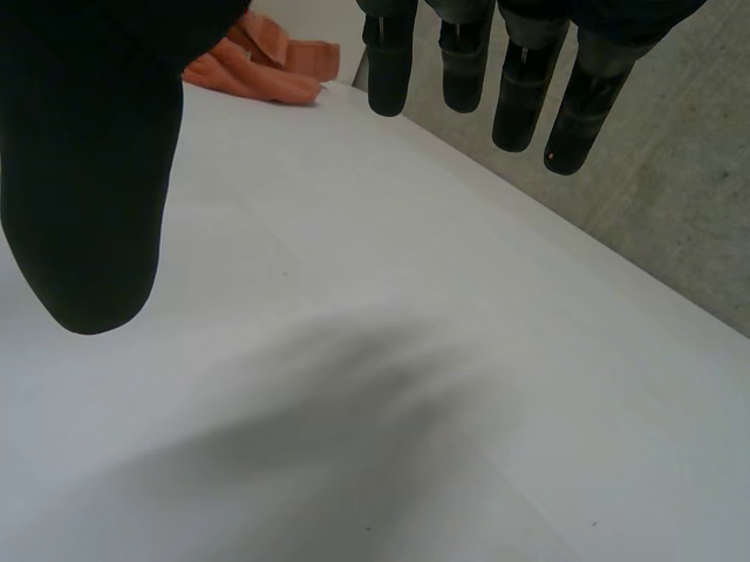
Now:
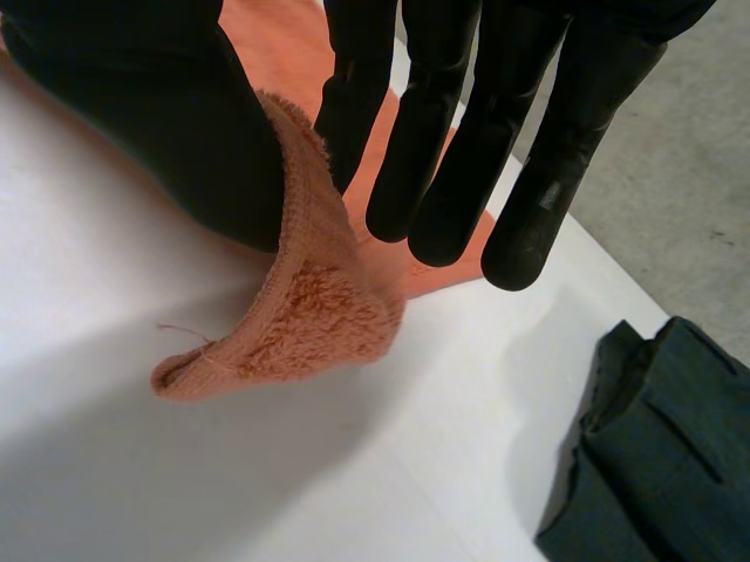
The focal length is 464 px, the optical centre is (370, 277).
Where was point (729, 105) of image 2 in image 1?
out of view
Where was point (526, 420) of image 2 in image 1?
out of view
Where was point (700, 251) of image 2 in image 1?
out of view
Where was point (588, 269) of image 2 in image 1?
out of view
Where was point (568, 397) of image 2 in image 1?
out of view
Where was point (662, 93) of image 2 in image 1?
out of view
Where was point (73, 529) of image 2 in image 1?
out of view
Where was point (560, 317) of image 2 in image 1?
out of view
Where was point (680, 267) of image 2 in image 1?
out of view
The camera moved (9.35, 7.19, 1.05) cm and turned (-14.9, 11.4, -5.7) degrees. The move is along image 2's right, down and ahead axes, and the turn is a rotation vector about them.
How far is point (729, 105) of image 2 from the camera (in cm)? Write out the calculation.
In image 1: out of view, so can't triangulate
Depth ~ 52.4 cm
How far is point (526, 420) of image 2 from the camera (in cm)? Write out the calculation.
In image 1: out of view, so can't triangulate
Depth ~ 27.1 cm
